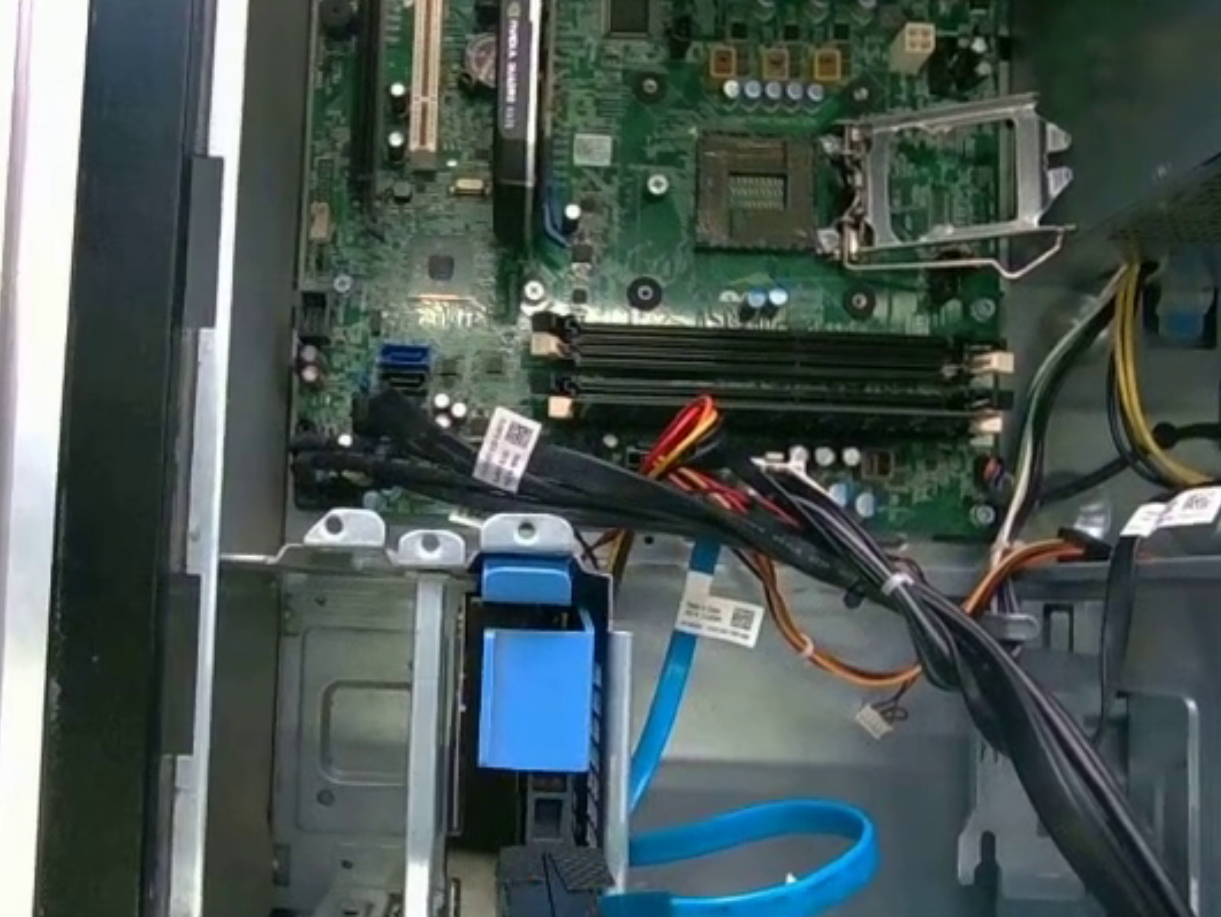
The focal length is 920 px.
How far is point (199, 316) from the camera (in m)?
0.164
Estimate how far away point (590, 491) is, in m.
0.243
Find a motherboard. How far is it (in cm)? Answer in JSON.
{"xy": [581, 183], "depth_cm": 32.1}
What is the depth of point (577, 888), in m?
0.146
